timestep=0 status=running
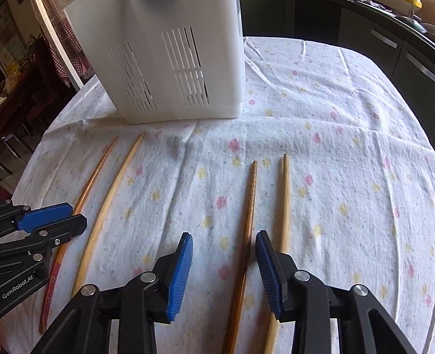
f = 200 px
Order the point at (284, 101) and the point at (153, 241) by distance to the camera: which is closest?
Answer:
the point at (153, 241)
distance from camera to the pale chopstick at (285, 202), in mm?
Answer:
roughly 135 mm
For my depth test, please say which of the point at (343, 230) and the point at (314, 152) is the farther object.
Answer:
the point at (314, 152)
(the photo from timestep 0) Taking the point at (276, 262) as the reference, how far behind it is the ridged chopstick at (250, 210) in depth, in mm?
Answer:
roughly 55 mm
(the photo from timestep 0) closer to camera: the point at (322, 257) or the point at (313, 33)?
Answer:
the point at (322, 257)
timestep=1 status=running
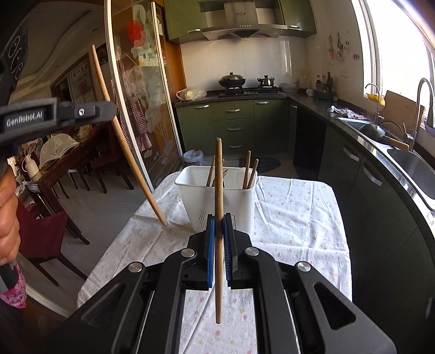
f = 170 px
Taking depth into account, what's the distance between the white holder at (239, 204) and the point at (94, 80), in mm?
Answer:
roughly 3454 mm
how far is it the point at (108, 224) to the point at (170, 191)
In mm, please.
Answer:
roughly 1353 mm
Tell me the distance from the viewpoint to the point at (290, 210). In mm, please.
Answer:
roughly 411 mm
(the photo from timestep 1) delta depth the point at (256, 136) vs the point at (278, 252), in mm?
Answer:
roughly 1574 mm
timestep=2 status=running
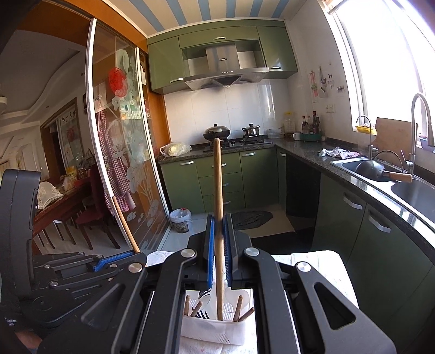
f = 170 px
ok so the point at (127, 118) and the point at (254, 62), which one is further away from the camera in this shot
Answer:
the point at (254, 62)
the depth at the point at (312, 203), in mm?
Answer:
roughly 974 mm
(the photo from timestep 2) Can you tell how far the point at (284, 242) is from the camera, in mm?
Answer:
roughly 1369 mm
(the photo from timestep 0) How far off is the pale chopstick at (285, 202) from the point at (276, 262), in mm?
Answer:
roughly 60 mm
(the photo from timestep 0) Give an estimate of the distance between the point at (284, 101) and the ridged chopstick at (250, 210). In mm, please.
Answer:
roughly 129 mm
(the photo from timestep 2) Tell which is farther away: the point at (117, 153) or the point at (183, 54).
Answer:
the point at (183, 54)
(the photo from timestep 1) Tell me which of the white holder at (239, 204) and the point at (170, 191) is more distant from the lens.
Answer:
the point at (170, 191)
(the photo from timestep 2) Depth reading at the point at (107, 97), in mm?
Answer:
roughly 963 mm
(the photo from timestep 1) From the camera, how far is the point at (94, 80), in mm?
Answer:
roughly 2061 mm
